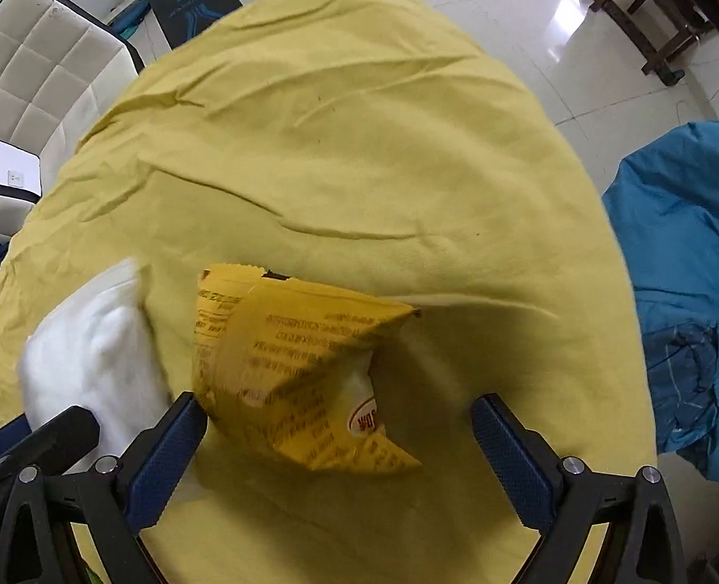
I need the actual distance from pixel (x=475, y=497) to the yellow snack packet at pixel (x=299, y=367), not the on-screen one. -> 9.8 centimetres
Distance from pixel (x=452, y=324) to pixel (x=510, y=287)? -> 2.4 centimetres
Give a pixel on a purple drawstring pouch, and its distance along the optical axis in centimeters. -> not in frame
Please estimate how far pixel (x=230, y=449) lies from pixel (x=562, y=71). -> 128.8 centimetres
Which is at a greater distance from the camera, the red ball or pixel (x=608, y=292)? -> no red ball in view
